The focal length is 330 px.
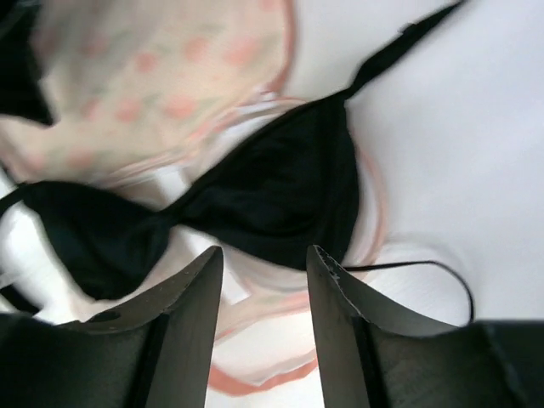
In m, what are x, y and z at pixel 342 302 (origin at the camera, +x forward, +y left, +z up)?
(0.085, -0.018, -0.024)

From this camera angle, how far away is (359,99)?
0.877 feet

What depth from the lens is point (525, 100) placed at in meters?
0.25

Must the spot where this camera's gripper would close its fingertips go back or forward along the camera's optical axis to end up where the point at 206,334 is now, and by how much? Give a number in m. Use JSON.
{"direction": "back", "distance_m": 0.038}

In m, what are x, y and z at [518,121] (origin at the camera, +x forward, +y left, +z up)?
(0.255, -0.191, 0.066)

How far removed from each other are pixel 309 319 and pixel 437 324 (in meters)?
0.26

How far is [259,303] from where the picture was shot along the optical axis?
30.6 cm

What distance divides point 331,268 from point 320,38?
0.21 m

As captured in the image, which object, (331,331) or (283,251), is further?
(283,251)

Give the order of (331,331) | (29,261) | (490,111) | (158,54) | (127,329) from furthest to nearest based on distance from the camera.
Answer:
(29,261), (158,54), (490,111), (331,331), (127,329)

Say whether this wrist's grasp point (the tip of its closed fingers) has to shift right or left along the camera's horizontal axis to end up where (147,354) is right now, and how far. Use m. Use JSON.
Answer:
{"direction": "left", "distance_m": 0.018}

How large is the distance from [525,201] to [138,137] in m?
0.33

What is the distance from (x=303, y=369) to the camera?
0.33m

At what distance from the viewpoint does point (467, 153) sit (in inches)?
10.42

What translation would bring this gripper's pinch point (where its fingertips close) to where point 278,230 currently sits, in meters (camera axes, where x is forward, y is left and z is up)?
(0.108, -0.009, 0.002)

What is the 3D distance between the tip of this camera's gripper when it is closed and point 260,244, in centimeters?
11.6

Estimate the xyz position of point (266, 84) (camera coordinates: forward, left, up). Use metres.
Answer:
(0.272, 0.004, 0.100)

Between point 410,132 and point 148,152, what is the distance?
8.88 inches

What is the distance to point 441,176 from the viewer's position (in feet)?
0.89

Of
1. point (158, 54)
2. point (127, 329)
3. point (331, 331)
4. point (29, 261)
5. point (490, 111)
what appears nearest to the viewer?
point (127, 329)

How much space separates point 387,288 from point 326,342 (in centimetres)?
21.6

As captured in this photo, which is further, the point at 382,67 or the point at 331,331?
the point at 382,67

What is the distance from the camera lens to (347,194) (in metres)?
0.26

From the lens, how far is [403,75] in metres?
0.26

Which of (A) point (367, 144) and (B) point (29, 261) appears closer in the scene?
(A) point (367, 144)

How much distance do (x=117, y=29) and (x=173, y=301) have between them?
289 mm

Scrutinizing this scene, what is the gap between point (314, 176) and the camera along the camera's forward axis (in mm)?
241
